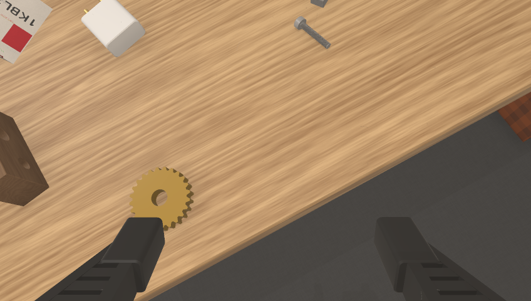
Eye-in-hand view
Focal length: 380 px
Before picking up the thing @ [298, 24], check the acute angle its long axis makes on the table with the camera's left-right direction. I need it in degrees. 47°
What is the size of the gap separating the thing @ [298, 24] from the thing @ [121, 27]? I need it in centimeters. 15 centimetres
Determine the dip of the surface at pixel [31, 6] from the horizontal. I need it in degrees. 50°
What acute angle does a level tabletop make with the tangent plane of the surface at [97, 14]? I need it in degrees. 0°
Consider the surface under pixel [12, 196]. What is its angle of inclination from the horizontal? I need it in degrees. 90°
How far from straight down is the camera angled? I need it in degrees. 19°
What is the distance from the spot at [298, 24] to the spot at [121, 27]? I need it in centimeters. 17 centimetres
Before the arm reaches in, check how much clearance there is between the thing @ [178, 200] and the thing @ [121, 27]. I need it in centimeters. 13 centimetres
